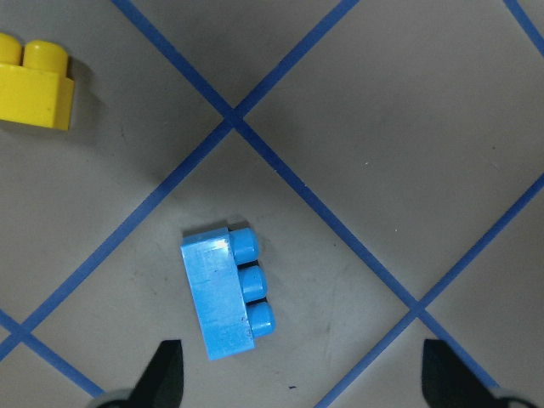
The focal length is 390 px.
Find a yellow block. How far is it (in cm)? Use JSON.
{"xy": [36, 91], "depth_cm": 26.0}
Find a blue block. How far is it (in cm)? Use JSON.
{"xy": [223, 285], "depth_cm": 29.6}
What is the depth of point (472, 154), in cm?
34.6
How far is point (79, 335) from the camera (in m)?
0.317
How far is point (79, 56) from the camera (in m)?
0.290
